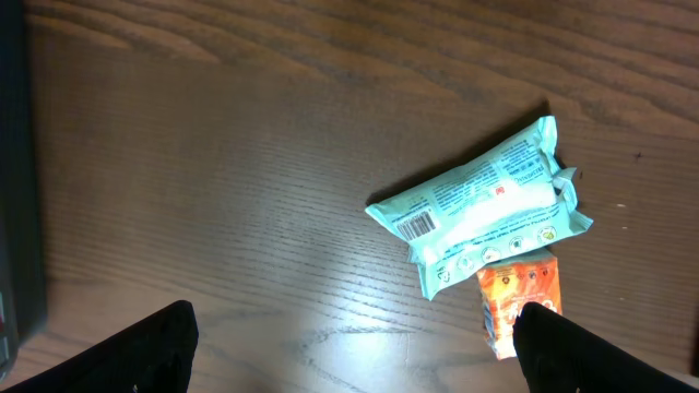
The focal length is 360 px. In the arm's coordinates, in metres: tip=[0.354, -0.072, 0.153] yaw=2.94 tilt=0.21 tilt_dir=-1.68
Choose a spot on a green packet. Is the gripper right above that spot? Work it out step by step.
Green packet: pixel (492, 211)
Where the gripper would land: (355, 186)
Error right in the picture ≈ 0.088 m
Error up in the picture ≈ -0.008 m
Picture right, in the arm's axes = (cos(yaw), sin(yaw)) = (cos(2.94), sin(2.94)) = (-0.980, 0.200)
Picture up, in the arm's axes = (-sin(yaw), cos(yaw)) = (-0.200, -0.980)
Move = error right · picture right + error up · picture up = 0.088 · (-0.980, 0.200) + (-0.008) · (-0.200, -0.980) = (-0.085, 0.025) m
Target = tip + move = (0.354, -0.072) + (-0.085, 0.025) = (0.269, -0.047) m
Length of the move = √((-0.085)² + 0.025²) = 0.089 m
Lined up (within 0.02 m)? 0.089 ≥ 0.02, so no
